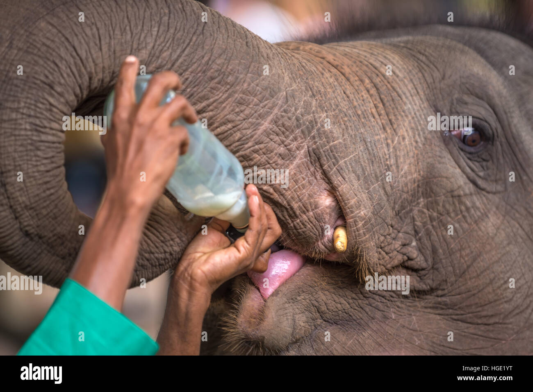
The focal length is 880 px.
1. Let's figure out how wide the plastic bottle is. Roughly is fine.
9 centimetres.
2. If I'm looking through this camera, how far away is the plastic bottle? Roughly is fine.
108 centimetres.
